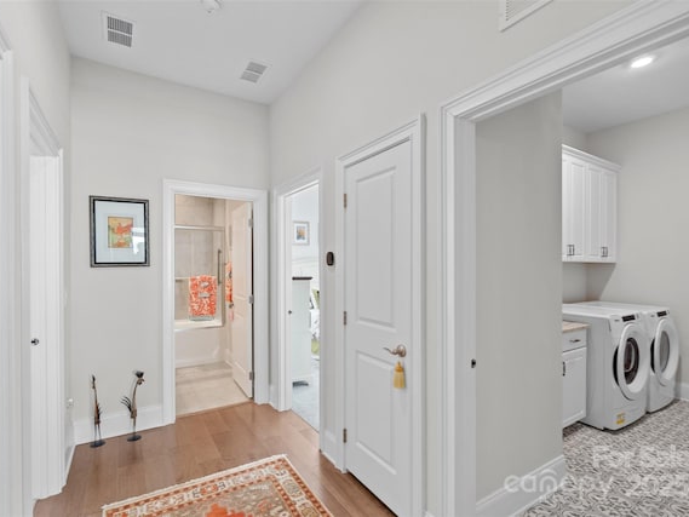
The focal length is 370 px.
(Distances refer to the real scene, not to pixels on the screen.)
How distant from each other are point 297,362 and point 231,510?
6.94 feet

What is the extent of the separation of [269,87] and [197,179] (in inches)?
41.5

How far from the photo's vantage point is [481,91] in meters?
1.55

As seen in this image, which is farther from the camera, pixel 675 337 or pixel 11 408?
pixel 675 337

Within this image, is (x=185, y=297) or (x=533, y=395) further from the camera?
(x=185, y=297)

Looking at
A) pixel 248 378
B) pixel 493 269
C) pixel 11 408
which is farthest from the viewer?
pixel 248 378

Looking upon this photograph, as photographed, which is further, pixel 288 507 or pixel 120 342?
pixel 120 342

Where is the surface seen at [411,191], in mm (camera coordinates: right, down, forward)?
(339, -341, 1888)

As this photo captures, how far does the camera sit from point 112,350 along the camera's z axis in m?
2.86

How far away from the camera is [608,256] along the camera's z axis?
4173mm

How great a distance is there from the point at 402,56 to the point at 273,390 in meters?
2.99

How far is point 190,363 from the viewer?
480 cm

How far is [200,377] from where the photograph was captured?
434cm

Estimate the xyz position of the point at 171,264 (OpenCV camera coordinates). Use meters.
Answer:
(-1.50, 0.05, 3.09)

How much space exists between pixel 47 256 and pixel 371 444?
223cm

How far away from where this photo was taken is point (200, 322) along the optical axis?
4.88 m

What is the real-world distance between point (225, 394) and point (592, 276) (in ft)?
14.6

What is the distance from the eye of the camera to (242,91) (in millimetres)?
3331

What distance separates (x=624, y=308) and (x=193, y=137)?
14.8 ft

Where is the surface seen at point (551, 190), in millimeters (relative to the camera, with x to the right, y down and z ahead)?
(1249, -410, 2260)

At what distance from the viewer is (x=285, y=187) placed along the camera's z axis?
326 cm

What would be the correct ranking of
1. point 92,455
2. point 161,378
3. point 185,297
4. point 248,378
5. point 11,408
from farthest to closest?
1. point 185,297
2. point 248,378
3. point 161,378
4. point 92,455
5. point 11,408

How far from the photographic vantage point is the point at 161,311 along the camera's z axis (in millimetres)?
3050
